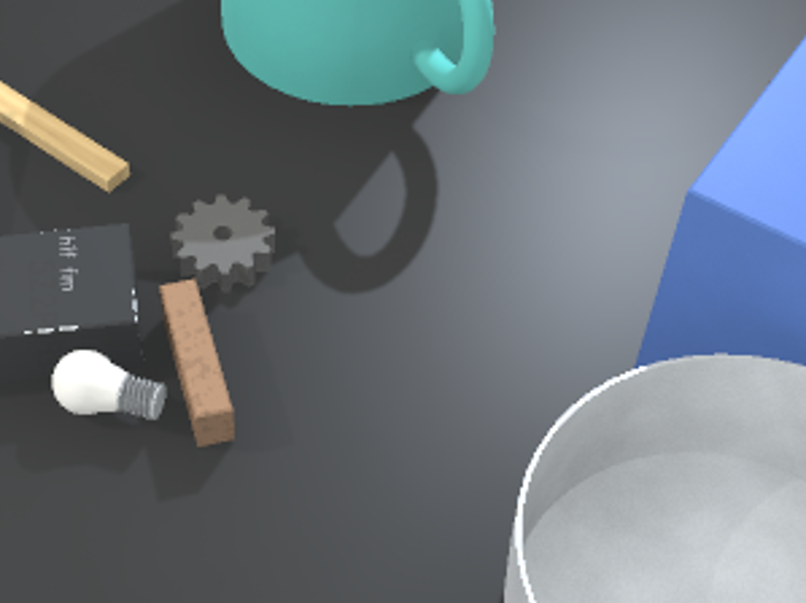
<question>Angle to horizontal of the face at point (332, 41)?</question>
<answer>90 deg</answer>
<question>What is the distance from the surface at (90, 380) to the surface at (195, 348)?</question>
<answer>3.4 cm</answer>
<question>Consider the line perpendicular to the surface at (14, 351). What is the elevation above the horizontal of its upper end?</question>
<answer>0 deg</answer>
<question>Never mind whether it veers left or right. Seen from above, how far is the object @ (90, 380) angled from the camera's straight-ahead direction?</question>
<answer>78 deg</answer>
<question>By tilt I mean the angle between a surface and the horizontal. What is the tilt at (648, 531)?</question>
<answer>0 deg</answer>
